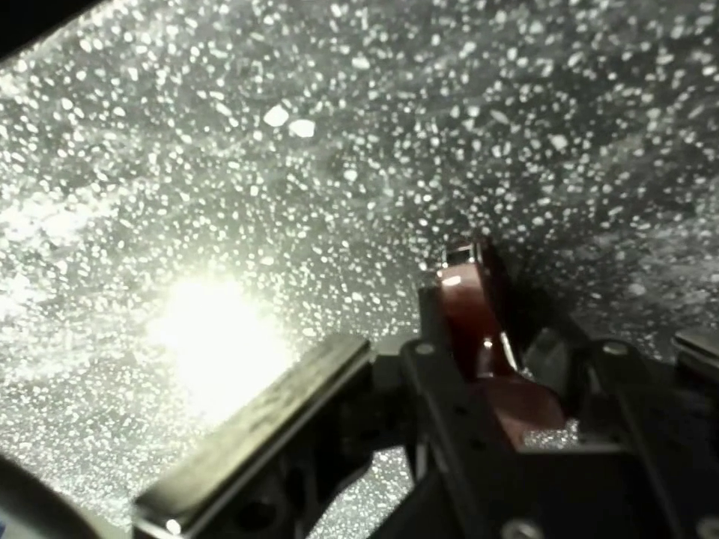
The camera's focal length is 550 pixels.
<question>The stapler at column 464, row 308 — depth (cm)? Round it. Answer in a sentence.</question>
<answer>In this image, the depth of the stapler at column 464, row 308 is roughly 15cm.</answer>
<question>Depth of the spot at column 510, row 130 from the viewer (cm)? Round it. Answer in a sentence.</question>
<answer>By my estimate, the spot at column 510, row 130 is 14cm from the camera.</answer>
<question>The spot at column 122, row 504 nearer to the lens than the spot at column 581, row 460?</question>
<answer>No</answer>
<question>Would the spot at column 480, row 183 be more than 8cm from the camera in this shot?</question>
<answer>Yes</answer>
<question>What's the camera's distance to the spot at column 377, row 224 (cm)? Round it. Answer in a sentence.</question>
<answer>The distance from the camera to the spot at column 377, row 224 comes out to 16cm.</answer>
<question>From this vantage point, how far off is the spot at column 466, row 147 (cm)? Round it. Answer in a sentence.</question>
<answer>The estimated depth of the spot at column 466, row 147 from the camera is 14cm.</answer>
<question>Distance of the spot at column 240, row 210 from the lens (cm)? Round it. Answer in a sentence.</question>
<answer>The range from the camera to the spot at column 240, row 210 is 17cm.</answer>
